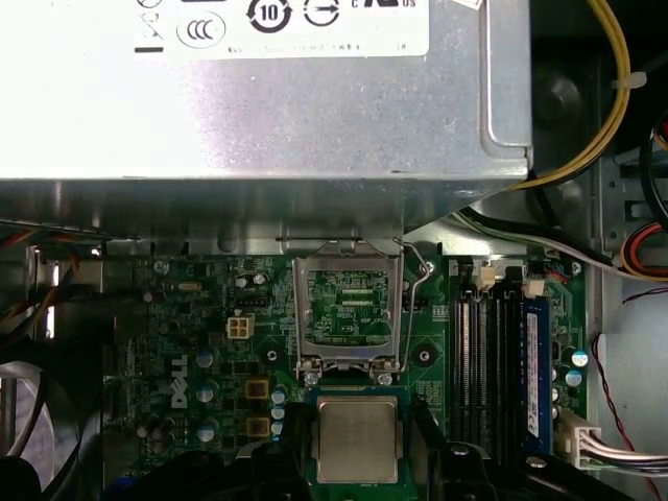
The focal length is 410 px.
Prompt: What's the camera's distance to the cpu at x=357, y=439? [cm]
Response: 14.9cm

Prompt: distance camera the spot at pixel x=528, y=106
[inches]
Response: 2.5in

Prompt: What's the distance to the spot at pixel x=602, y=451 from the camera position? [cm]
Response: 17.1cm

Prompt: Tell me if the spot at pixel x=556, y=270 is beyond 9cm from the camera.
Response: Yes

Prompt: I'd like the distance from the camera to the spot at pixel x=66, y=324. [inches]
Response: 6.9in

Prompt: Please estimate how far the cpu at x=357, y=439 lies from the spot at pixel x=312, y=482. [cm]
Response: 2.3cm

